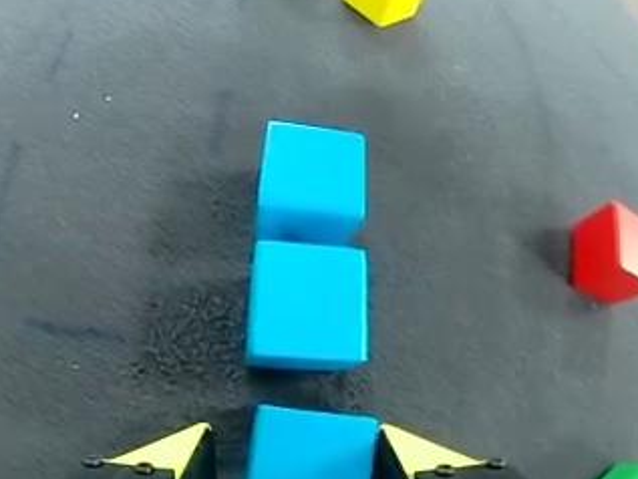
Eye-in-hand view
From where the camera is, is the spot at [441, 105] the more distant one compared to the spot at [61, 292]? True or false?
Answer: true
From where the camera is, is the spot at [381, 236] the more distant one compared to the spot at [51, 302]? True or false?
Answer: true
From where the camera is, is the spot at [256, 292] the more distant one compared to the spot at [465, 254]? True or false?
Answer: false
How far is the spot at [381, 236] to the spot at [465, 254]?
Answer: Roughly 35 mm in a straight line.
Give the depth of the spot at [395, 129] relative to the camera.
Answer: 173 mm or so.
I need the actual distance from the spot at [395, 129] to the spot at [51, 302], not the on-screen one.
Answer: About 148 mm apart.
